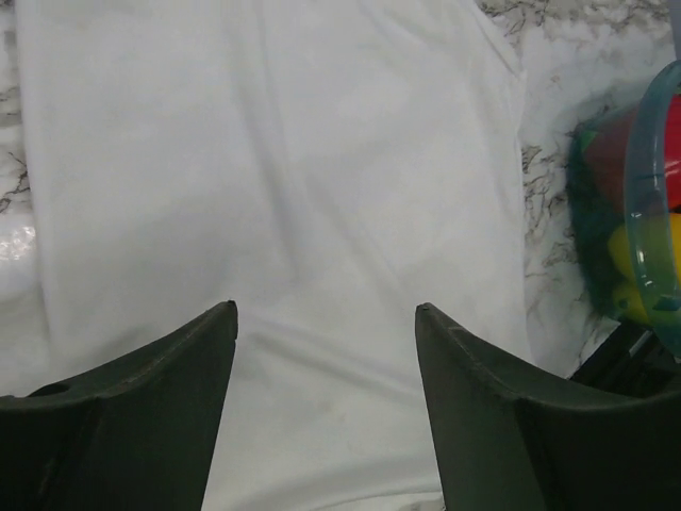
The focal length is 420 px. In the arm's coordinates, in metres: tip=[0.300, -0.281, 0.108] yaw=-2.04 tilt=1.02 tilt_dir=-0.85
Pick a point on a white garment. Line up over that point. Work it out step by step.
White garment: pixel (303, 160)
Where the gripper would land: (247, 300)
Gap right in the picture ≈ 0.031 m
Gap up in the picture ≈ 0.080 m
Picture right, in the arm's axes = (cos(yaw), sin(yaw)) = (cos(-2.04), sin(-2.04)) = (-0.452, -0.892)
Picture up, in the arm's axes = (-sin(yaw), cos(yaw)) = (0.892, -0.452)
Move = gap right × picture right + gap up × picture up = 0.031 × (-0.452, -0.892) + 0.080 × (0.892, -0.452) = (0.057, -0.064) m
Target = tip + move = (0.300, -0.281) + (0.057, -0.064) = (0.357, -0.345) m
Distance to move = √(0.057² + (-0.064)²) = 0.086 m
Lined up already (within 0.02 m)? 0.086 ≥ 0.02, so no
